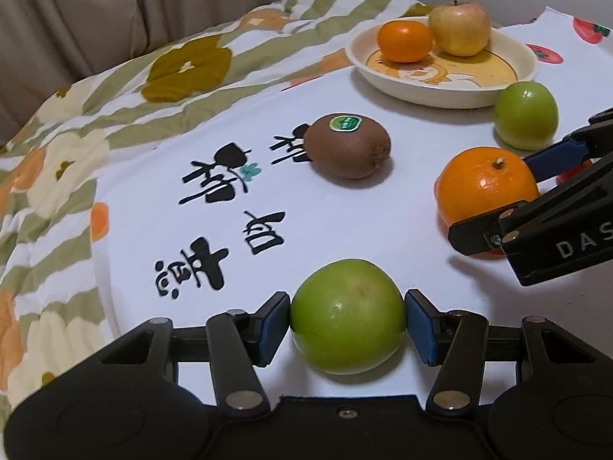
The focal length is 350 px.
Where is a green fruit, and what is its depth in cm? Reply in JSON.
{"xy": [348, 309], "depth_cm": 13.1}
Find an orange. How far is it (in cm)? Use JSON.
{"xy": [406, 41], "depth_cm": 32.2}
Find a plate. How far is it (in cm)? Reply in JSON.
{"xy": [511, 67], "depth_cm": 33.3}
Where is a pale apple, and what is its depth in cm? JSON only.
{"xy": [461, 26], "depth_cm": 31.5}
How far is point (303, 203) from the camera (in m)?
0.240
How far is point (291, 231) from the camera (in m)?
0.224
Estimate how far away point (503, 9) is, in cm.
93.8
